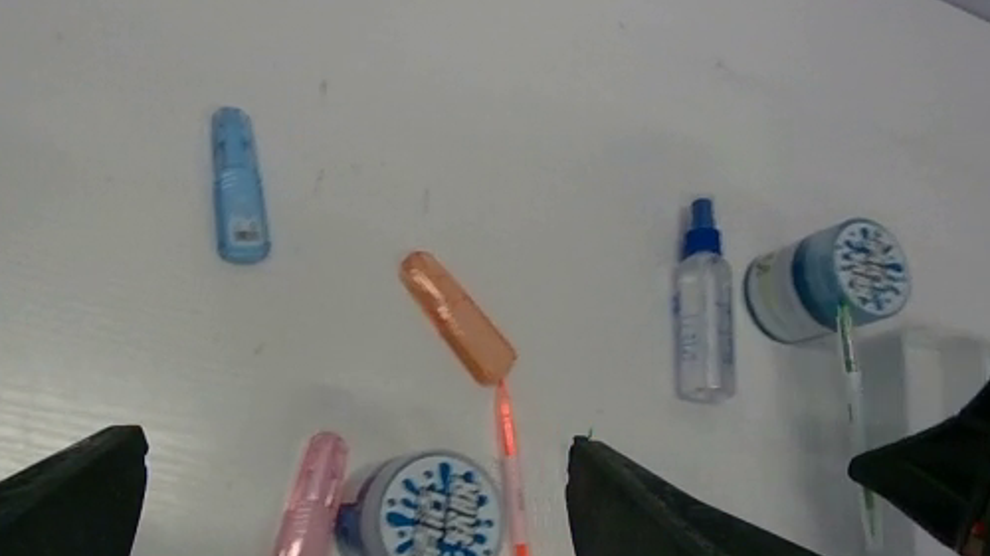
**Question:** Robot, how far are your fingertips from the thin orange pen? Round it.
**Answer:** Around 30 cm.

**Question:** In 3D, how far are the fingertips from the orange capsule? Round it.
**Answer:** Around 29 cm.

